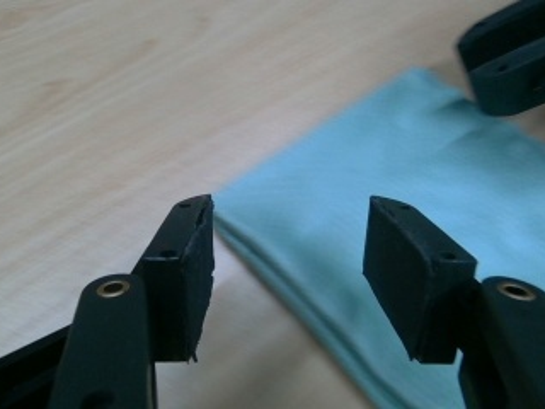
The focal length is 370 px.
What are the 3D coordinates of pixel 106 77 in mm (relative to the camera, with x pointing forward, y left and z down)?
(167, 77, -59)

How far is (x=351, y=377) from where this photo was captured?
10.9cm

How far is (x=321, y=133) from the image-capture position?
0.158m

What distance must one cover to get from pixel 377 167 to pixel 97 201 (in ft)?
0.356

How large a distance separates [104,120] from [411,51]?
0.154 m

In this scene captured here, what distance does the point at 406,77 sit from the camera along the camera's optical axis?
0.182 metres

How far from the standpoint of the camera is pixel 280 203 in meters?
0.139

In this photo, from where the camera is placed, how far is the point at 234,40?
0.188m

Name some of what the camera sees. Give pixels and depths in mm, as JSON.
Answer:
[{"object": "cloth", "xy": [438, 196], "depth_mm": 146}]

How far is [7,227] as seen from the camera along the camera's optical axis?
4.88 inches

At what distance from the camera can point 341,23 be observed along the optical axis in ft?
0.666

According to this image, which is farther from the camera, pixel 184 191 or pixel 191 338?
pixel 184 191

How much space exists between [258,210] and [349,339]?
0.054 meters

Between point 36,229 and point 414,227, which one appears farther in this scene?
point 36,229

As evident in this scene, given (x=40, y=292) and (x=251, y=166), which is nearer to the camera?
(x=40, y=292)

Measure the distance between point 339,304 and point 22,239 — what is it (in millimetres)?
109

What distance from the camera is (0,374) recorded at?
55 mm

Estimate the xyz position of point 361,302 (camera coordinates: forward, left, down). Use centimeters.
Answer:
(12.1, -2.9, 3.2)
